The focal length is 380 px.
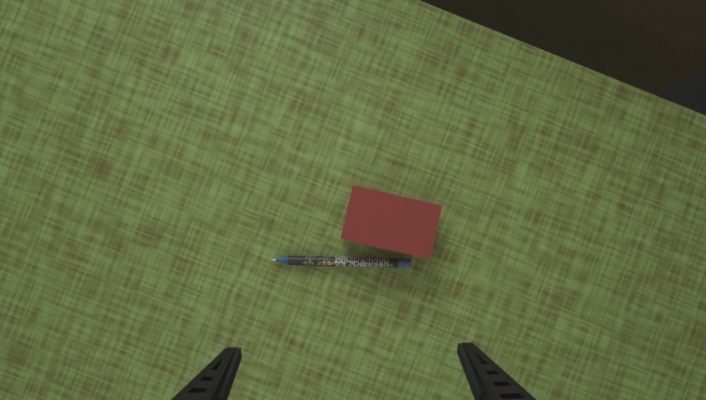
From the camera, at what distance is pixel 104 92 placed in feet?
1.281

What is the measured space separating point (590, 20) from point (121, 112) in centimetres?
74.2

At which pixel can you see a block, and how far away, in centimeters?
(391, 222), 36.1 centimeters

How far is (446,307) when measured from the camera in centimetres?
39.5

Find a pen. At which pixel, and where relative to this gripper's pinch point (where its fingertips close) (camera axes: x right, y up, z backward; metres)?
[345,262], offset (-0.006, 0.001, -0.221)

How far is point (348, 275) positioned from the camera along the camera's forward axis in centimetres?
39.3

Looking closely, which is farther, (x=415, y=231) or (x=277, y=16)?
(x=277, y=16)

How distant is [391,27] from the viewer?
39.8 cm

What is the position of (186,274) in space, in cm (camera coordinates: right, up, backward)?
(-16.9, -7.6, -39.0)

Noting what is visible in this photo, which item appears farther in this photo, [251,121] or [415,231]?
[251,121]

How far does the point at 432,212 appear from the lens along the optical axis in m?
0.362

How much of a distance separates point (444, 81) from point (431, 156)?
79 mm

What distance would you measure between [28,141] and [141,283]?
0.600 ft

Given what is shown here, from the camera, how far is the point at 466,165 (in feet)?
1.304

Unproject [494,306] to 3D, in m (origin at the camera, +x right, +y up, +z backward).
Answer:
(0.145, -0.109, -0.396)

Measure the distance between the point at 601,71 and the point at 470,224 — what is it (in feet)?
2.097

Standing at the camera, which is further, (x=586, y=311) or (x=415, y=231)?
(x=586, y=311)

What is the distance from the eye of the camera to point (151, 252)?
389 millimetres

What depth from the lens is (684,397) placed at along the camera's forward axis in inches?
15.72
